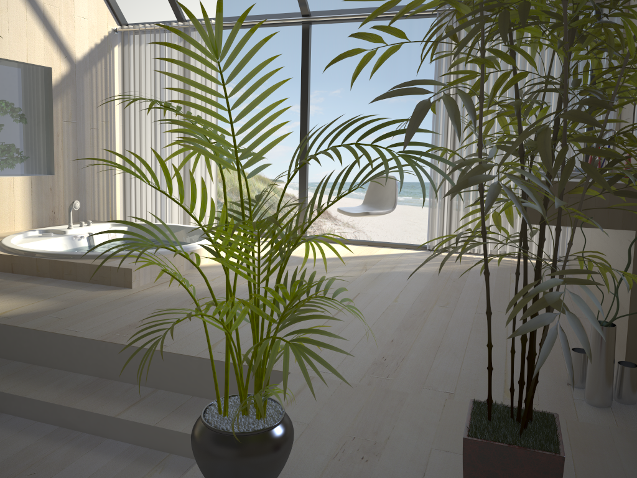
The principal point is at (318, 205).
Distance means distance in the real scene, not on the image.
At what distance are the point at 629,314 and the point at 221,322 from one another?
57.7 inches

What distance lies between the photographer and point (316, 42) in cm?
1504

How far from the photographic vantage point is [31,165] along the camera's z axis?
4877 mm

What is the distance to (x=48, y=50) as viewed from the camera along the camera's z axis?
4.92 m

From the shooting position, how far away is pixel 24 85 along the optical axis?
476 cm

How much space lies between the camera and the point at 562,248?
14.7 ft

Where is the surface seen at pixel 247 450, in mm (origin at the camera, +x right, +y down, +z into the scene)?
(-165, 566, 1275)

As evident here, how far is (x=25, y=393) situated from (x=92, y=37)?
4083 millimetres

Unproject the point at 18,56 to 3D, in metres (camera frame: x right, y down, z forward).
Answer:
(-2.52, -1.25, 4.63)

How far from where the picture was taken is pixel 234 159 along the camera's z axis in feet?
4.15

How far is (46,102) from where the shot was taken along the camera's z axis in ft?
16.4

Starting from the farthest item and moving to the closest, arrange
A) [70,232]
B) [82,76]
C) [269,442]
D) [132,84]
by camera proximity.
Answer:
1. [132,84]
2. [82,76]
3. [70,232]
4. [269,442]

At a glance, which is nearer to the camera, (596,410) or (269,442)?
(269,442)

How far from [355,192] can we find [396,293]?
39.6 feet

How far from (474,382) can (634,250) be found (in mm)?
778

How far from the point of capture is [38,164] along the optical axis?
495 cm

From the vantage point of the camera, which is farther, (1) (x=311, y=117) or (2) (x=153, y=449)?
(1) (x=311, y=117)

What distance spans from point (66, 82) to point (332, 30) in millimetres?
10884

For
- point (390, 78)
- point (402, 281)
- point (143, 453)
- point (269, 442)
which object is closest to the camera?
point (269, 442)

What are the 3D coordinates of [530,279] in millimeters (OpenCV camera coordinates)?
(1503, 518, 3895)

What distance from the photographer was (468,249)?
43.7 inches

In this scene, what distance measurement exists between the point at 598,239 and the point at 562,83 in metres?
2.18

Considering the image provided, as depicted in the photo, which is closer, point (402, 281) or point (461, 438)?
point (461, 438)
